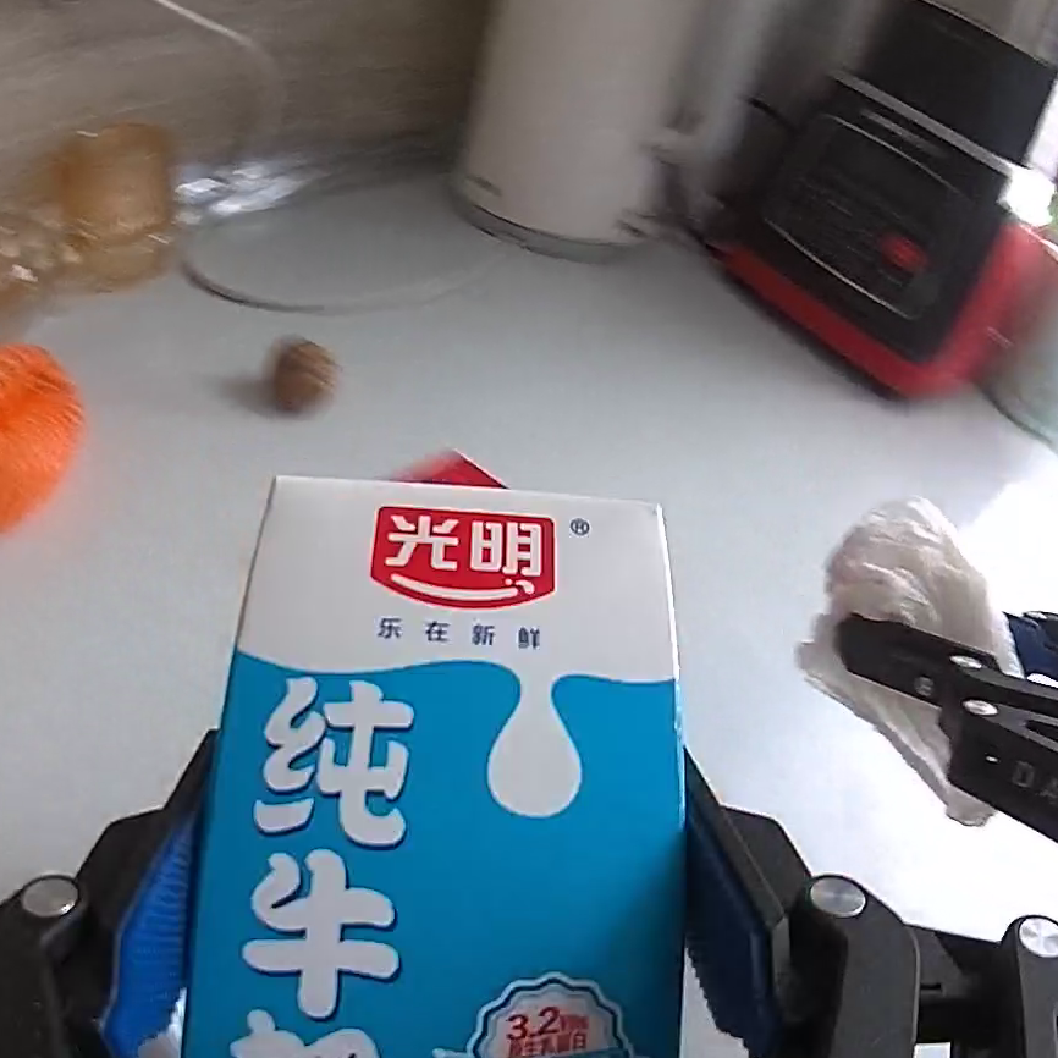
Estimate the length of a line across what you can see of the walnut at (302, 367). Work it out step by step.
Actual size ≈ 3.7 cm
Endpoints: (293, 416), (308, 339)
Apparent size = √((308 − 293)² + (416 − 339)²) = 78 px
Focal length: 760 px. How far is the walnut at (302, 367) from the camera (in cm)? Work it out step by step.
Distance from the camera = focal length × actual size ÷ apparent size = 760 × 3.7 ÷ 78 = 36.1 cm
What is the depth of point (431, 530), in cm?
10.8
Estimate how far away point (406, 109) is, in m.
0.516
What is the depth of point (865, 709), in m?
0.185
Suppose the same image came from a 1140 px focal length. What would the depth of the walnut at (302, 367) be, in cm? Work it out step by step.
Distance from the camera = focal length × actual size ÷ apparent size = 1140 × 3.7 ÷ 78 = 54.1 cm
